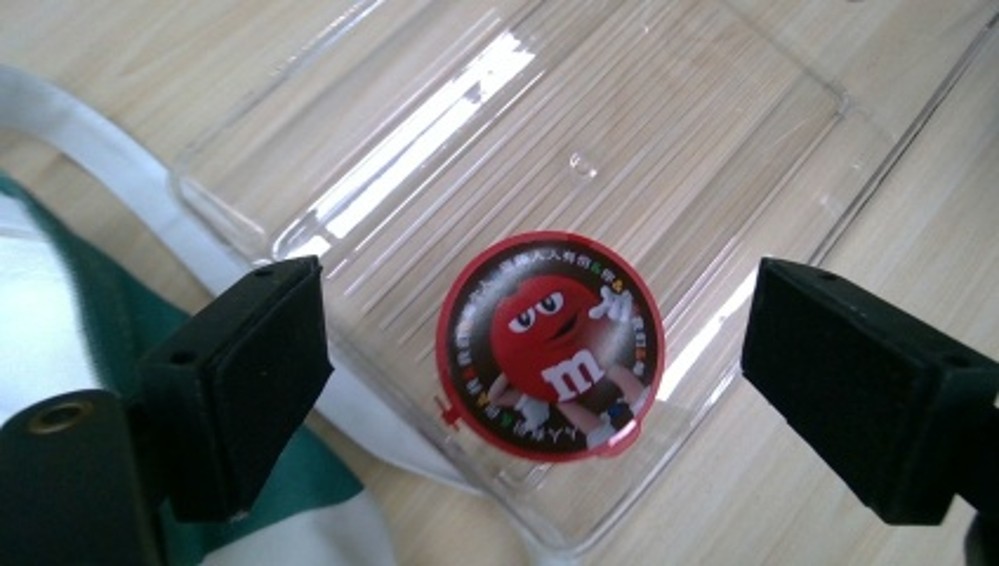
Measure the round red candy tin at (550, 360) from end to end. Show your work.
Actual size ≈ 6.3 cm
Endpoints: (550, 232), (550, 461)
Size in pixels = 461 - 232 = 229 px
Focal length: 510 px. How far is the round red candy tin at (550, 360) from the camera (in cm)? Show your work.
Depth = focal length * actual size / size in pixels = 510 * 6.3 / 229 = 14.0 cm
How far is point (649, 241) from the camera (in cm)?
23.6
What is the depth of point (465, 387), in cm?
13.4
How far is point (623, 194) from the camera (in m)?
0.24
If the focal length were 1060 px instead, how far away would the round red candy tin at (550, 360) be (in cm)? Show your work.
Depth = focal length * actual size / size in pixels = 1060 * 6.3 / 229 = 29.2 cm
